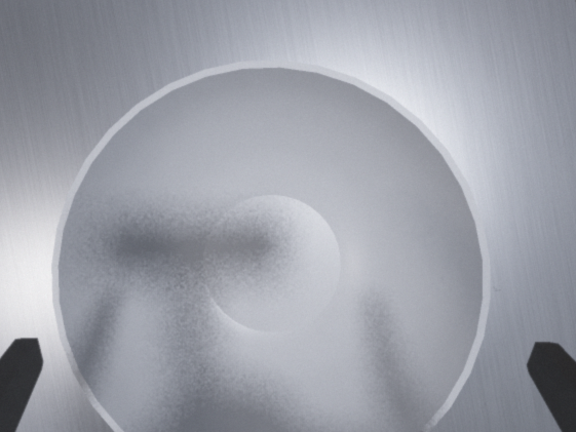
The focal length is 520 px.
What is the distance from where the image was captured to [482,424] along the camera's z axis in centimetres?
28.9

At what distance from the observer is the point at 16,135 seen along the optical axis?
0.943ft

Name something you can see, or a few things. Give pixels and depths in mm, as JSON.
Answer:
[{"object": "bowl", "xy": [270, 278], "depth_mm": 284}]

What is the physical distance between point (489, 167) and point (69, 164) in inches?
9.04

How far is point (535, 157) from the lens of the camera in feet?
0.939

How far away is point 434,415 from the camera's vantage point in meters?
0.220

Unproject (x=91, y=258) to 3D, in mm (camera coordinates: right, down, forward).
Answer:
(-92, 20, 241)

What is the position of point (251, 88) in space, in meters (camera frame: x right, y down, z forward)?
(-0.017, -0.057, 0.235)

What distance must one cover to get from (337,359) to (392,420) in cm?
4.6

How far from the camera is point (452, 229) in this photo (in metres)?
0.236

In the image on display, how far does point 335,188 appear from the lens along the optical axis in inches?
10.92

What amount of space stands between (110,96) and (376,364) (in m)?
0.201

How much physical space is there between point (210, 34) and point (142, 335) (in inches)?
6.47

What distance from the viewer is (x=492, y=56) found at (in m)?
0.285

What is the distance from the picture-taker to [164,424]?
0.239 meters
